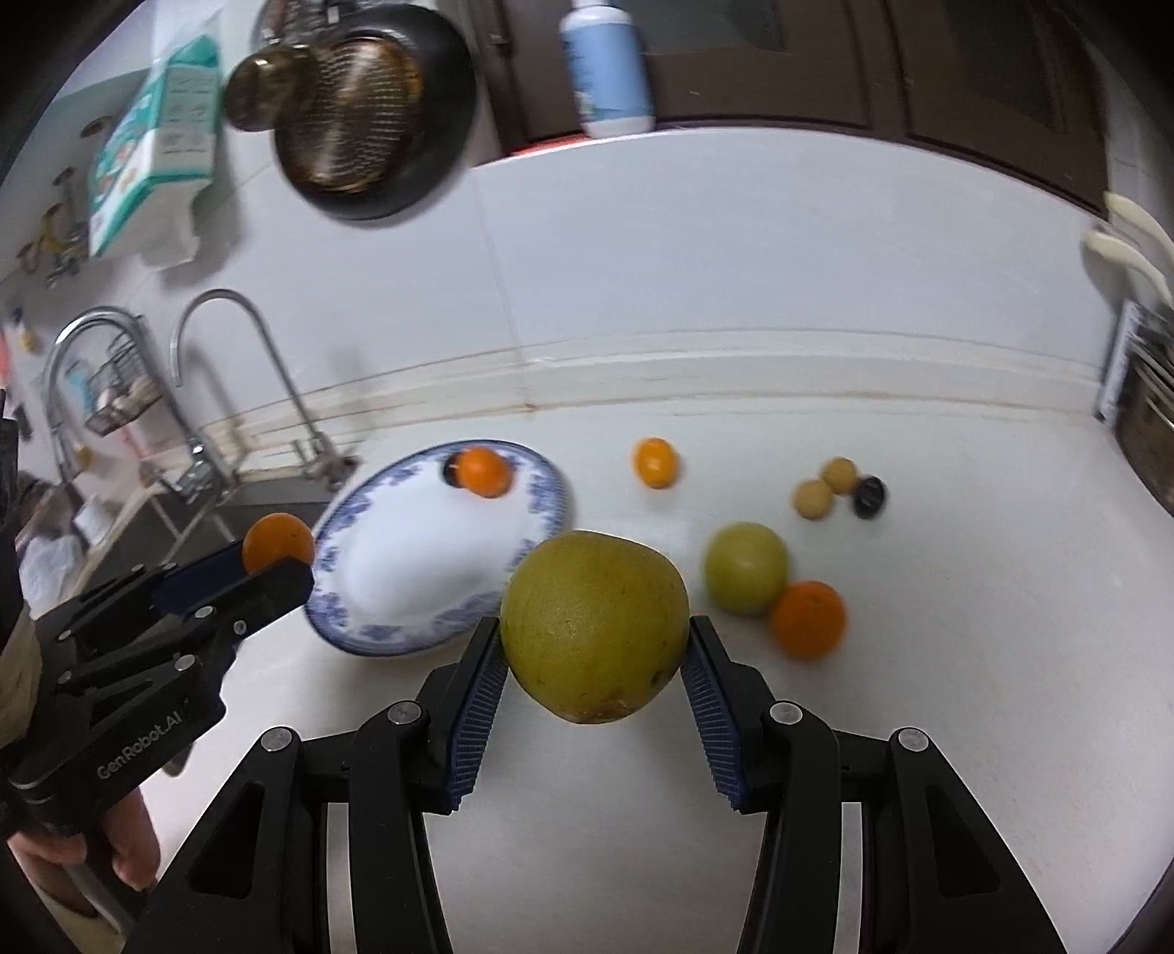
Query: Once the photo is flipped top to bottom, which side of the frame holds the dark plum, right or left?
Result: right
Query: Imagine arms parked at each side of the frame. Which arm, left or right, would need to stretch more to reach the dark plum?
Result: left
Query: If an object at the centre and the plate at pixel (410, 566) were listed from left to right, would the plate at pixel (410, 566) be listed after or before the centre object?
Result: before
